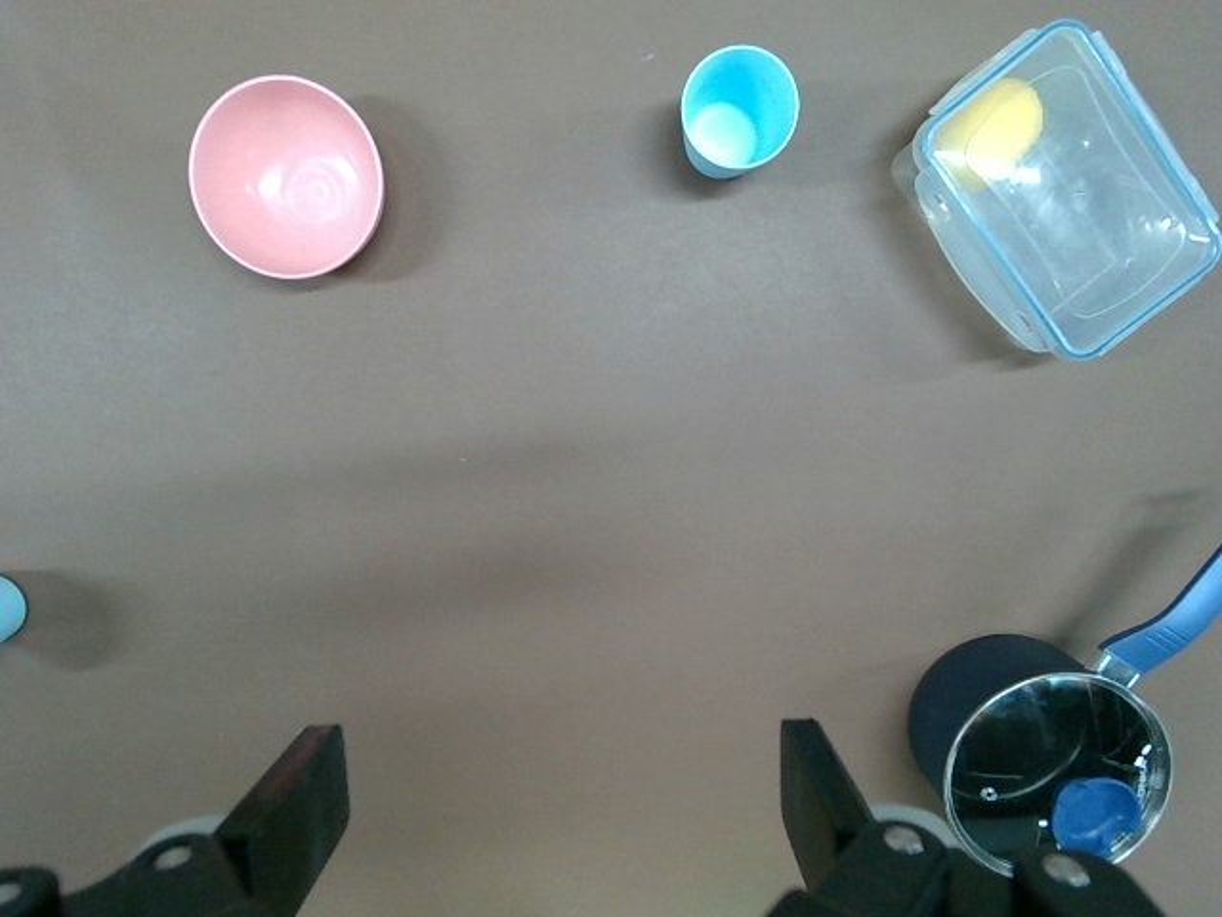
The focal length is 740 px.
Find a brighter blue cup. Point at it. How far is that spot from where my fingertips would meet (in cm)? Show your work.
Where the fingertips would meet: pixel (566, 730), depth ≈ 16.4 cm
Brighter blue cup: pixel (739, 94), depth ≈ 52.7 cm
Forward = object depth − fingertip depth = 52.7 − 16.4 = 36.3 cm
Right of the fingertips ≈ 10.0 cm
Down from the fingertips ≈ -32.3 cm
Straight-line distance = √(forward² + right² + down²) = √(36.3² + 10.0² + (-32.3)²) = 49.6 cm
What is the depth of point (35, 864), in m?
0.657
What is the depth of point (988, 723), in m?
0.567
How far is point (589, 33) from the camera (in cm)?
54.2
